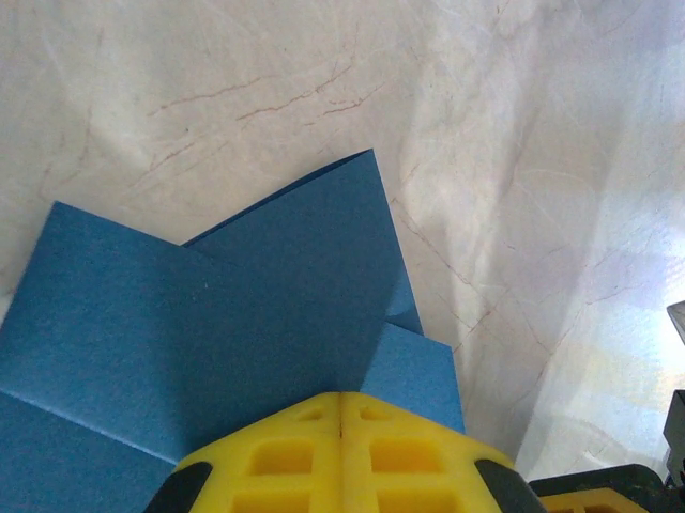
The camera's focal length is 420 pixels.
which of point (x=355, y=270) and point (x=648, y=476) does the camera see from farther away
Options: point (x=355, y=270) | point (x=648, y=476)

point (x=648, y=476)

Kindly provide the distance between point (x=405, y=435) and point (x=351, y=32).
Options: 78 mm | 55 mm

78 mm

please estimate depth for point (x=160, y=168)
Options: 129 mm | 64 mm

64 mm

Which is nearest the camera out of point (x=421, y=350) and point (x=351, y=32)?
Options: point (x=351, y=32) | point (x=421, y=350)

point (x=351, y=32)

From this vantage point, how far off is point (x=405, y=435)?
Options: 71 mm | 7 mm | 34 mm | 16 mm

71 mm

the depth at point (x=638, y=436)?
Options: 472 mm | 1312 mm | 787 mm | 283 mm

283 mm

